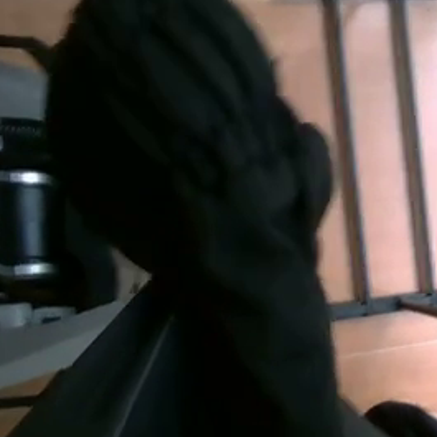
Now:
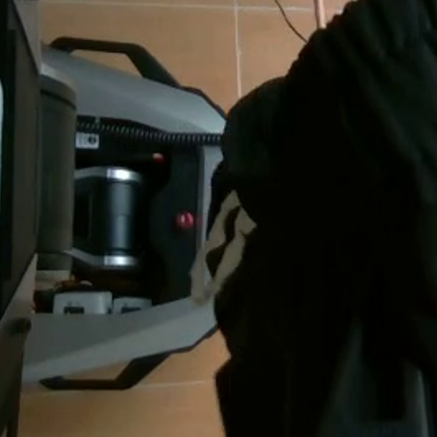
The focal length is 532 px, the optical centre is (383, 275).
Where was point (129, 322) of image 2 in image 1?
[49, 333]
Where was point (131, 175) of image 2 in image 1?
[41, 178]
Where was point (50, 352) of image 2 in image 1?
out of view
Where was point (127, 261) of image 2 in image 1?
[43, 269]
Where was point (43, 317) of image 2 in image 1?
out of view
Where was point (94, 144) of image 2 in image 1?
out of view
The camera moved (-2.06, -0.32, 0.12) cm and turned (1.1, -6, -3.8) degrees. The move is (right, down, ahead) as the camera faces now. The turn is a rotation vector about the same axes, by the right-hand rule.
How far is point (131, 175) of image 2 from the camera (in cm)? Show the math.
Match in image 1: (41, 178)
Lens distortion: small
Without the rotation = (41, 178) rotated by (-1.1, 6, 3.8) degrees = (122, 174)
Shift in x = 122 - 131 = -9 px, too small to triangulate
Depth by eye ~ 92.7 cm
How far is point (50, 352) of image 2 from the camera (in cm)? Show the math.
Match in image 1: out of view, so can't triangulate
Depth by eye ~ 88.4 cm
